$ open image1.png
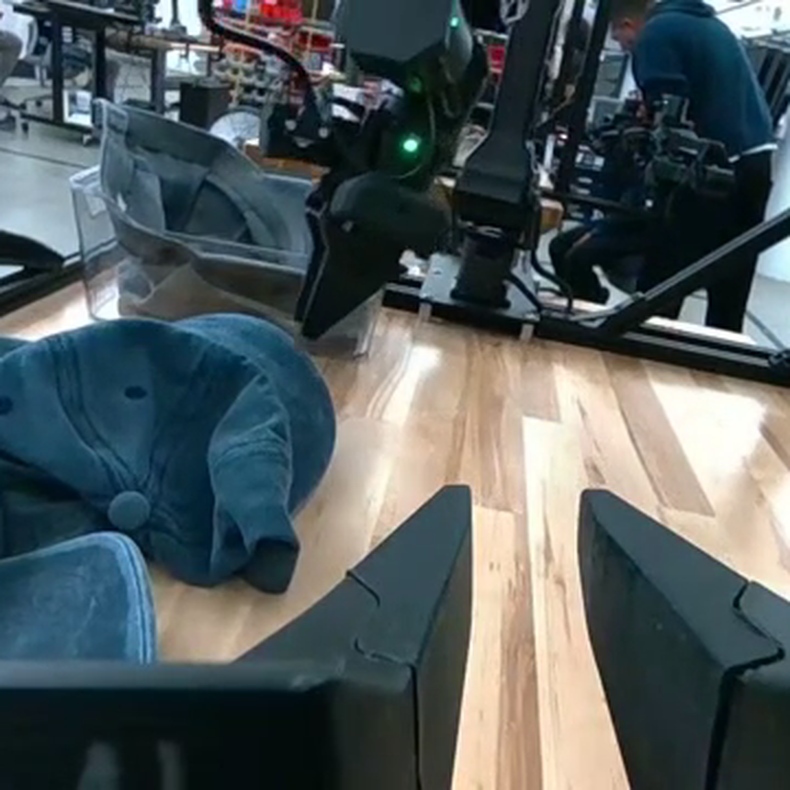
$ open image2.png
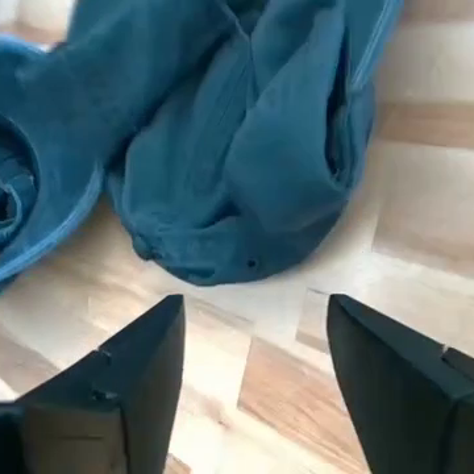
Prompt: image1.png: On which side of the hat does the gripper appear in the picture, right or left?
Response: right

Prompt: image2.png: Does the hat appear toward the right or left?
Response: left

